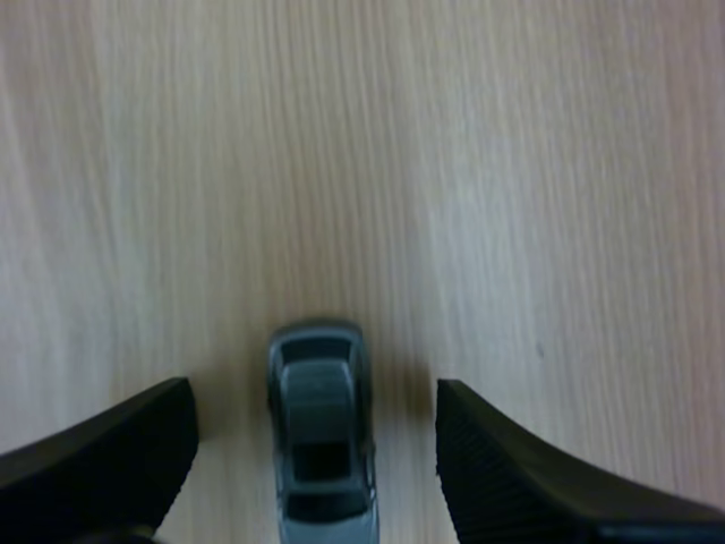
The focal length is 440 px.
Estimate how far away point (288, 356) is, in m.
0.098
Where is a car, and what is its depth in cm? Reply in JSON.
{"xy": [318, 371], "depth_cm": 9.7}
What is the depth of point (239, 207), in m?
0.114
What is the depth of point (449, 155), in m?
0.120
